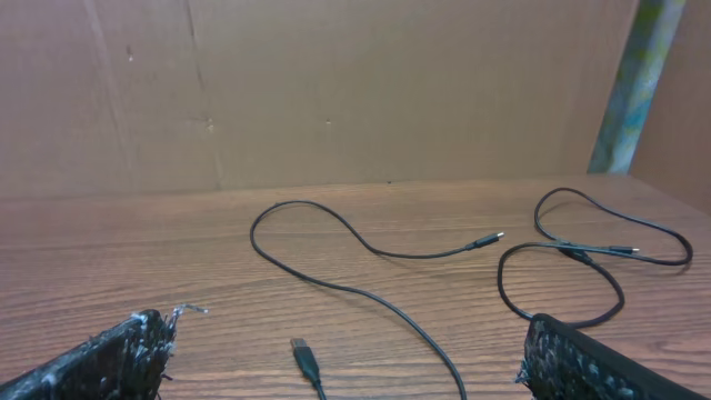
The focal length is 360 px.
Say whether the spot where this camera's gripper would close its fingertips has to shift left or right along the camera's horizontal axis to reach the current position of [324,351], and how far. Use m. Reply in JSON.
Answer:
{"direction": "left", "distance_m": 0.024}

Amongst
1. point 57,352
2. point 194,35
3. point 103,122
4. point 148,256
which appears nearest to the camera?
point 57,352

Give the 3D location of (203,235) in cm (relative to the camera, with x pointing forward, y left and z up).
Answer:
(49.8, 20.6, -5.1)

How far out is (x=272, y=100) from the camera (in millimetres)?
578

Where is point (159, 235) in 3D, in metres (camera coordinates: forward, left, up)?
(0.501, 0.270, -0.051)

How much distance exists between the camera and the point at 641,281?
38.8cm

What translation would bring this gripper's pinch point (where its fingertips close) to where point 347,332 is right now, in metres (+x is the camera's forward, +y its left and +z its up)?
(0.239, 0.005, -0.090)

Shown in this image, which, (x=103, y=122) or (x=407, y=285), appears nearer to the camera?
(x=407, y=285)

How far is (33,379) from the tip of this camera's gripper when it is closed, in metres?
0.064

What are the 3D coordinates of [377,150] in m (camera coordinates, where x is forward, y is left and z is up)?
(0.623, -0.043, 0.082)

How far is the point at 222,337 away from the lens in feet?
1.090

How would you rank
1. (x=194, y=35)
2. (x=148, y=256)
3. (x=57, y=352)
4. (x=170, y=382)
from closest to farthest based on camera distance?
1. (x=170, y=382)
2. (x=57, y=352)
3. (x=148, y=256)
4. (x=194, y=35)

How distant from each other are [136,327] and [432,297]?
13.07 inches

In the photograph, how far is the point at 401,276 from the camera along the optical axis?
407mm

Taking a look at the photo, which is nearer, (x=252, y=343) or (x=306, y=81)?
(x=252, y=343)

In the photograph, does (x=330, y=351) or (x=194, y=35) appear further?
(x=194, y=35)

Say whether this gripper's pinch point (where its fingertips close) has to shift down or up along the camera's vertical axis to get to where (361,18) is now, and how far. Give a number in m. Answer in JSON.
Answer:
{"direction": "up", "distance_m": 0.302}

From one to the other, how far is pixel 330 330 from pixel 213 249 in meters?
0.212

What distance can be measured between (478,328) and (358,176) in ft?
1.185

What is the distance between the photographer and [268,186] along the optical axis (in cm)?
63.9

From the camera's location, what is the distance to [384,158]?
630 millimetres

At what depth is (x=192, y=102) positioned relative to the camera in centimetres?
57.3

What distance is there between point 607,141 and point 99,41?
84.8 centimetres

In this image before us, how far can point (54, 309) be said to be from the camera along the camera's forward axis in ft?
1.213

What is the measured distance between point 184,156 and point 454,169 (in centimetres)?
46.9

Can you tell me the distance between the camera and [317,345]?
32.2 cm

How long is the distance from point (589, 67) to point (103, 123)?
0.791 metres
